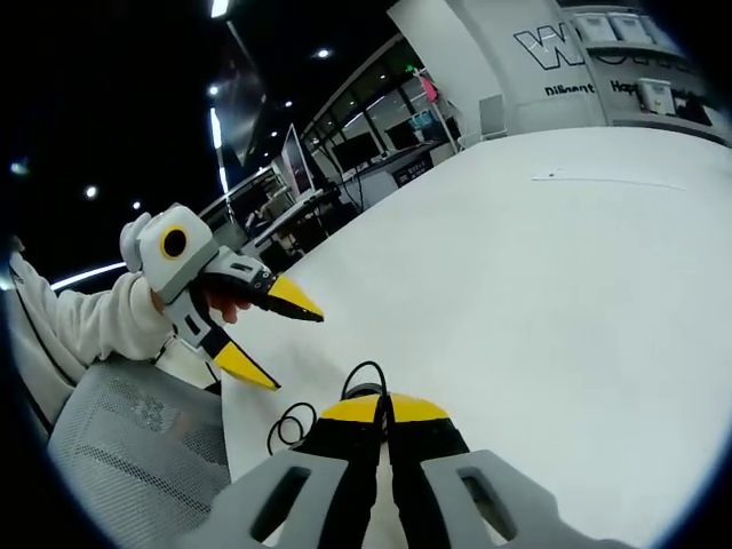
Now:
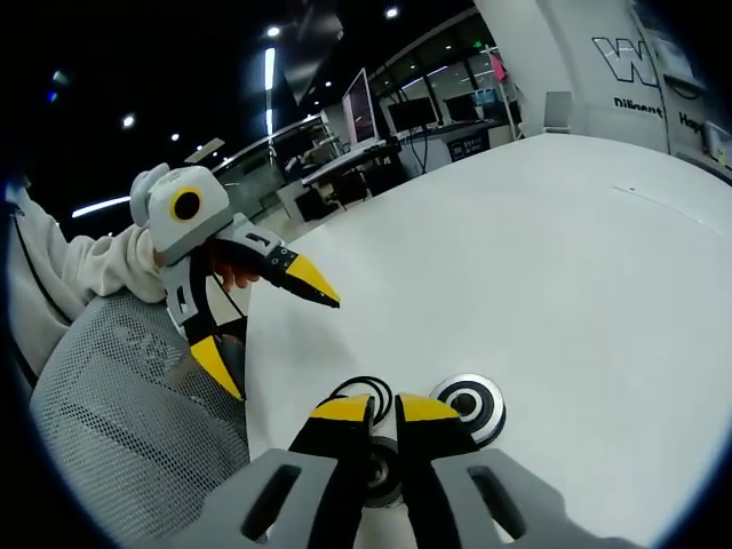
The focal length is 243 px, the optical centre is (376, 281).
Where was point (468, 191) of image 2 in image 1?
[395, 224]
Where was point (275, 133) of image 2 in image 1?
[230, 190]
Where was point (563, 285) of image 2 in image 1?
[464, 293]
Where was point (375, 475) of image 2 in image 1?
hidden
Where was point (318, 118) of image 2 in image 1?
[270, 169]
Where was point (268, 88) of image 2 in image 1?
[217, 147]
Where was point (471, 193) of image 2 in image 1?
[397, 225]
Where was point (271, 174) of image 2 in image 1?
[233, 232]
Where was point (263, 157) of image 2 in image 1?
[223, 216]
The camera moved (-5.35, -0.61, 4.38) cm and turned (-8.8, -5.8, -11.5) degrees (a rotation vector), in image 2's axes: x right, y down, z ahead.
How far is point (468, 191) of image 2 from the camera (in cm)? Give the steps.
Match in image 1: (395, 224)
Lens distortion: too large to triangulate
Estimated depth: about 38.8 cm
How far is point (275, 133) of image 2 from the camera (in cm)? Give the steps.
Match in image 1: (230, 190)
Lens distortion: too large to triangulate
Estimated depth: about 395.3 cm
